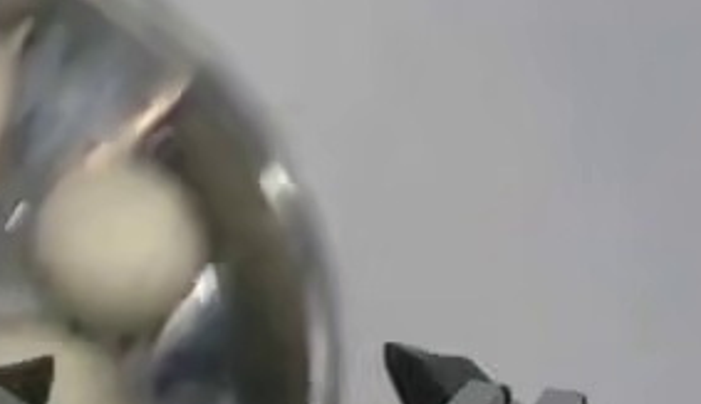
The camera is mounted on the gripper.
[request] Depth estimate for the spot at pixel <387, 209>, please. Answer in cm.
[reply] 59.1cm
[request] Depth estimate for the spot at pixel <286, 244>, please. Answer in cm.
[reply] 34.4cm
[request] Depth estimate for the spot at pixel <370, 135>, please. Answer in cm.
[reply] 60.2cm
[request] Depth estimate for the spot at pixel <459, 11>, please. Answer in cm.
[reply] 56.4cm
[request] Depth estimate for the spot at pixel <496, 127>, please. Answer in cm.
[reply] 54.5cm
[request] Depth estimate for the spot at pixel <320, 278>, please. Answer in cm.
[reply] 33.2cm
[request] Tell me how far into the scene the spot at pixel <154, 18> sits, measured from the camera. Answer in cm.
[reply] 36.9cm
